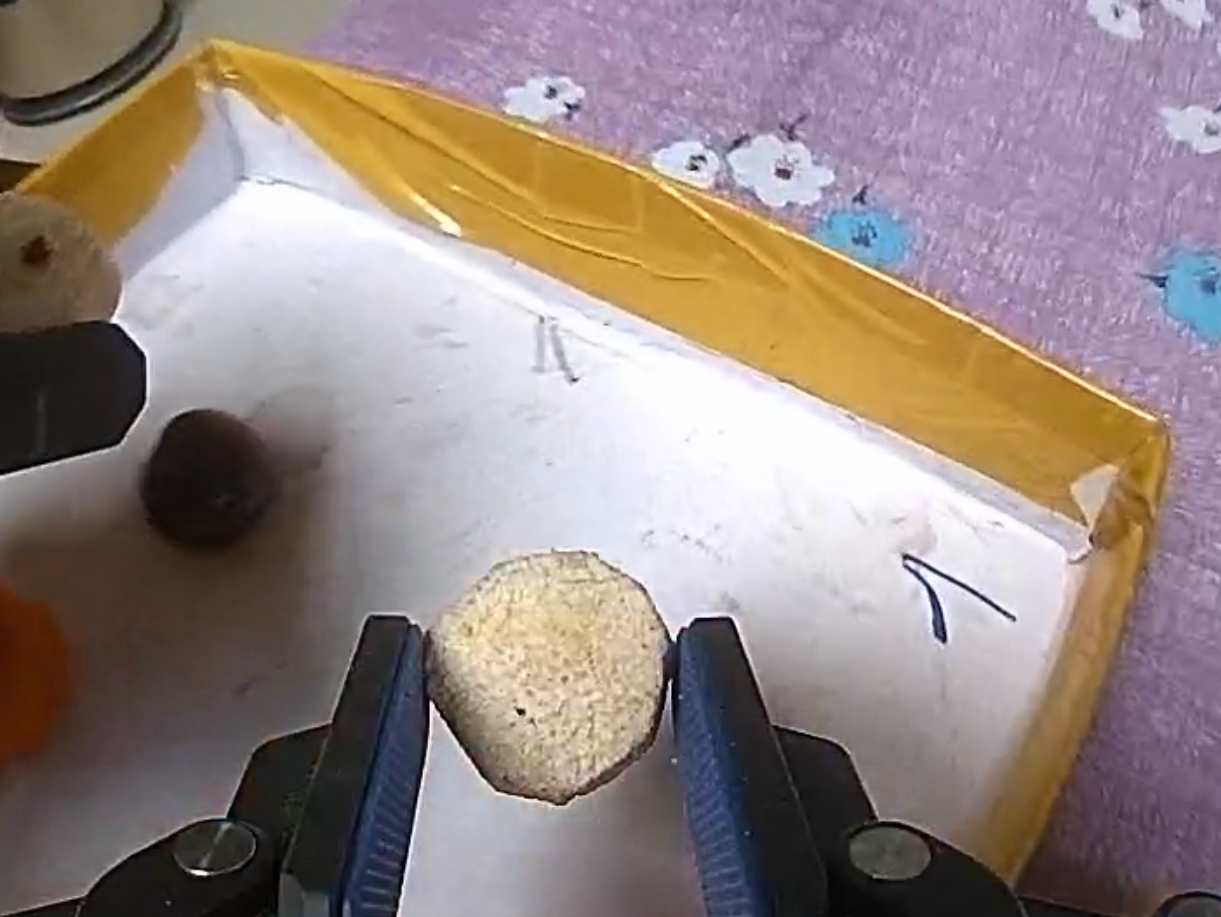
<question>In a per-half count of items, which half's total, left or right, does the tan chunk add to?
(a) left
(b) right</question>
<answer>(a)</answer>
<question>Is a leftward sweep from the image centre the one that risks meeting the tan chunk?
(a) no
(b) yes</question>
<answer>(b)</answer>
